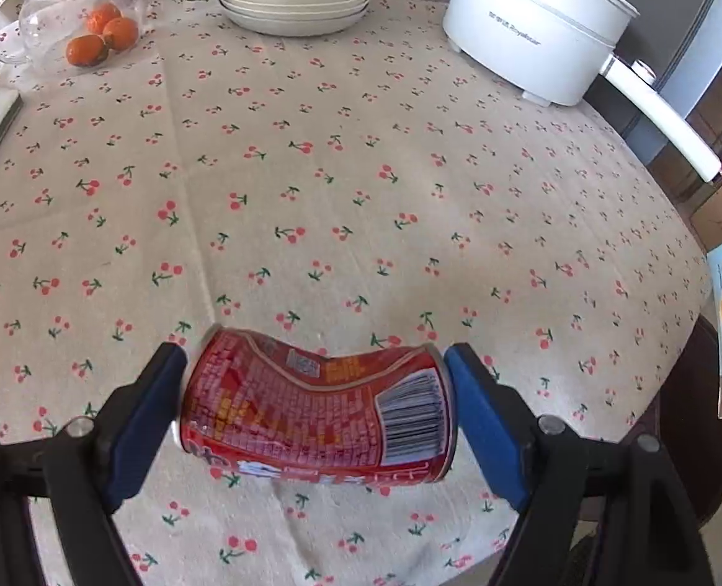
Which one is farther, camera-wise: the surface at (x=200, y=147) or the surface at (x=307, y=4)?
Answer: surface at (x=307, y=4)
Does the camera see the surface at (x=602, y=427) from a shorter distance than the surface at (x=35, y=259)?
Answer: no
Please estimate how far the surface at (x=35, y=259) lies from the surface at (x=602, y=18). (in centimetres)
Answer: 54.6
Determine whether the surface at (x=292, y=248) is located at a distance greater than 10 cm from the camera.
Answer: yes
Which object, the surface at (x=602, y=18) or the surface at (x=383, y=318), has more distance to the camera?
Answer: surface at (x=602, y=18)
Distance of the surface at (x=383, y=318) relative to the surface at (x=307, y=4)? (in centimetres)
Answer: 30.4
